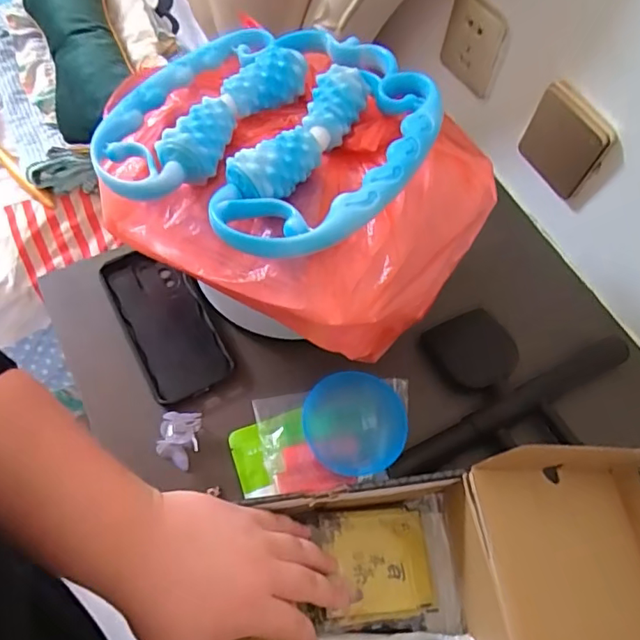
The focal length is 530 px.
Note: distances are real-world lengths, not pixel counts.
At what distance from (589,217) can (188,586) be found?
750 millimetres

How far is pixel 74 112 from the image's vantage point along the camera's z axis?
2.646 feet

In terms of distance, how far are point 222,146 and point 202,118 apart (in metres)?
0.02

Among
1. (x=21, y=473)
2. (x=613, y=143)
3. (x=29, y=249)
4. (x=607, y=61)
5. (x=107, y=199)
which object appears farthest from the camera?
(x=29, y=249)

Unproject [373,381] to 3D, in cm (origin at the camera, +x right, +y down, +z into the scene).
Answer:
(4.7, 5.3, 46.2)

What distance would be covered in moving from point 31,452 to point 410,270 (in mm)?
255

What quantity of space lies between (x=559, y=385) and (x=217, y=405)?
0.33 meters

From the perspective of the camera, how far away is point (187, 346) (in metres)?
0.51

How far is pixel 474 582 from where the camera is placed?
1.222 feet

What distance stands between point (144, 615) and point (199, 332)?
0.27 metres

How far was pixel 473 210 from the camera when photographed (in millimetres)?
396

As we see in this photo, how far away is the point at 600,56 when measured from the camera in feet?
1.79

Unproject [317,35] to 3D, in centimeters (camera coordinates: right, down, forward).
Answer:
(-0.2, -24.2, 44.9)

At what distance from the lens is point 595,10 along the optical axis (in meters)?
0.49

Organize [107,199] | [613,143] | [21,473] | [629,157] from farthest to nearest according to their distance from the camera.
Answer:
[629,157]
[613,143]
[107,199]
[21,473]

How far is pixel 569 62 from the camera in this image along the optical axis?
0.54 m

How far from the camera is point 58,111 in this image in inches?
32.44

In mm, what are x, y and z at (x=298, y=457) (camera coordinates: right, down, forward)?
(-19, 121, 463)

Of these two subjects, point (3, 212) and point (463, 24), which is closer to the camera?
point (463, 24)

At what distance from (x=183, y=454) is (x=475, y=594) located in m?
0.26

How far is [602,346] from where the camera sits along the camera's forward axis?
0.52 meters

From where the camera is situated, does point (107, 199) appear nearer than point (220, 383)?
Yes

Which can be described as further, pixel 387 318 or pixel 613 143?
pixel 613 143
